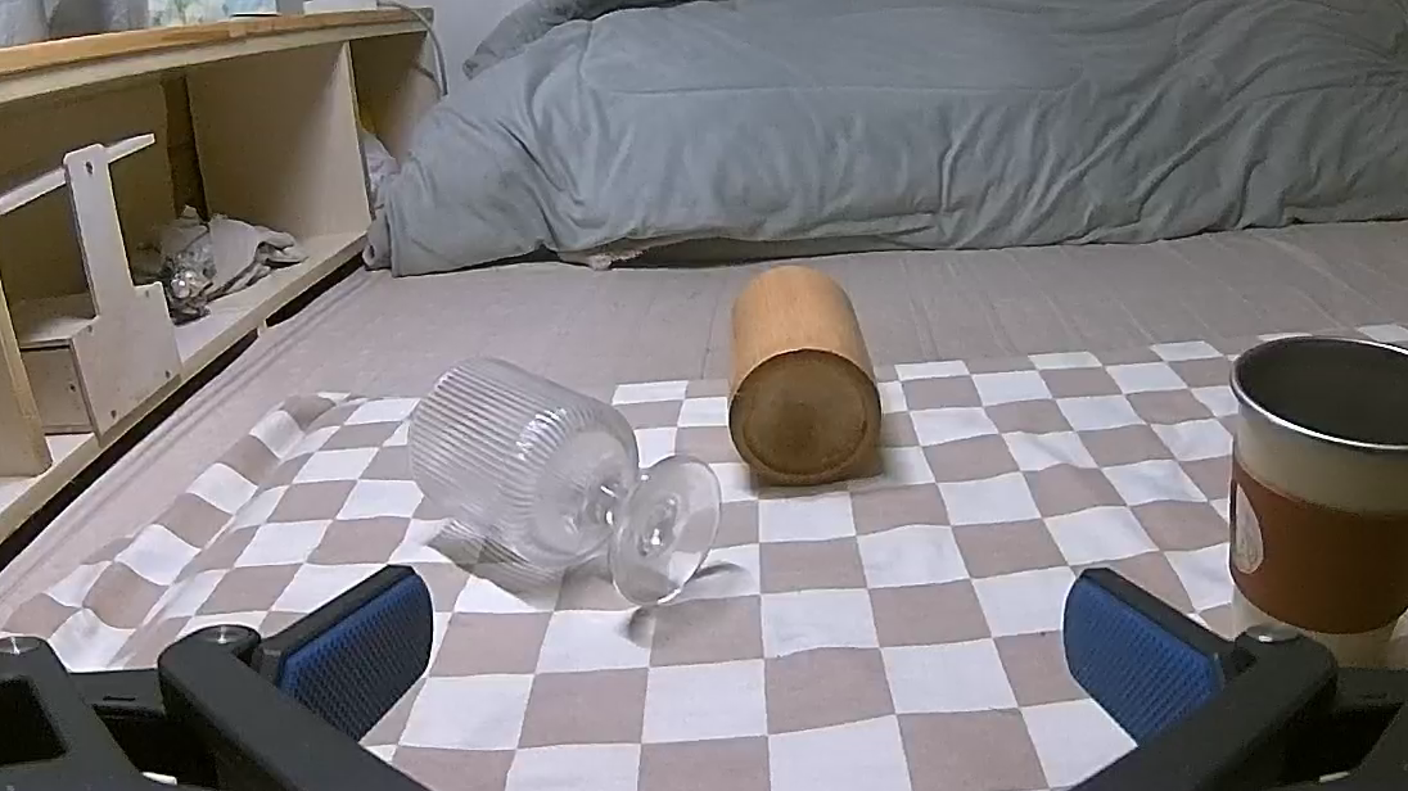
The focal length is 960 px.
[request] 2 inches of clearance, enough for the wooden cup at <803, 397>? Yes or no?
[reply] no
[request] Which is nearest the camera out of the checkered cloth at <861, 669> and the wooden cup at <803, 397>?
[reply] the checkered cloth
